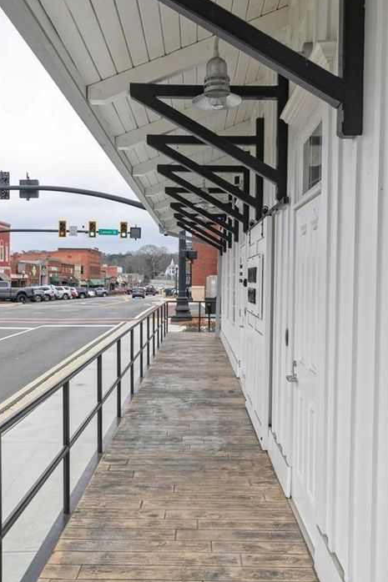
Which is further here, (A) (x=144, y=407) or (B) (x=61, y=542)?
(A) (x=144, y=407)

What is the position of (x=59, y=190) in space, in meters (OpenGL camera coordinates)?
(-4.10, 3.07, -14.56)

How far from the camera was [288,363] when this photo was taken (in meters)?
3.47

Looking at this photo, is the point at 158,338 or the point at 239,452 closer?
the point at 239,452

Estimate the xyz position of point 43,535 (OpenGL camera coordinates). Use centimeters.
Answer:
(-104, -169, -331)

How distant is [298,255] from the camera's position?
3227 mm

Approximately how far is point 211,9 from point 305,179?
156 centimetres

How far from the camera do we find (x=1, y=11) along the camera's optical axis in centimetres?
247

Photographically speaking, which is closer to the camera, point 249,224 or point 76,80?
point 76,80

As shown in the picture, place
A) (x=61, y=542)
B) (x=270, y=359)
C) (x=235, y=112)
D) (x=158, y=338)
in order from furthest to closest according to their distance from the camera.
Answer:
1. (x=158, y=338)
2. (x=235, y=112)
3. (x=270, y=359)
4. (x=61, y=542)

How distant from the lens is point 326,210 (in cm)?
238

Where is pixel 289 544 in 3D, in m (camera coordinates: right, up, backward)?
(0.57, -1.51, -2.85)

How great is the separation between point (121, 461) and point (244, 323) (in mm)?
2828

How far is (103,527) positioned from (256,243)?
10.2 feet

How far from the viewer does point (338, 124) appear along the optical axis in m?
1.98

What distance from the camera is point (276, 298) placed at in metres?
3.95

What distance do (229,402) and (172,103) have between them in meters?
3.62

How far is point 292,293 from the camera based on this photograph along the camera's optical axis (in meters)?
3.37

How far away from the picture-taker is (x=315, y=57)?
7.90ft

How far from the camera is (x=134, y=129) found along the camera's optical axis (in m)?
5.14

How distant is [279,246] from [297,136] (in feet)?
2.92

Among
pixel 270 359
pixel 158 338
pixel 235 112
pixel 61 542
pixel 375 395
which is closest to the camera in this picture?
pixel 375 395

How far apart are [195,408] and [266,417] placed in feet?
5.81
